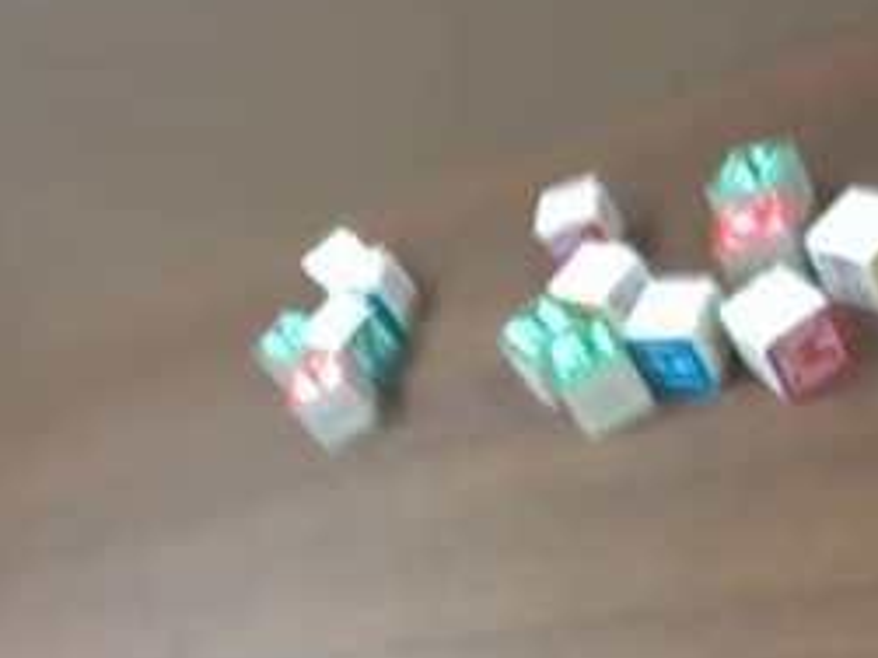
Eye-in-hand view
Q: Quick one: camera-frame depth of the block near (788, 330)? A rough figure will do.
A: approx. 15 in
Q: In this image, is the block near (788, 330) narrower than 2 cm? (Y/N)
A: N
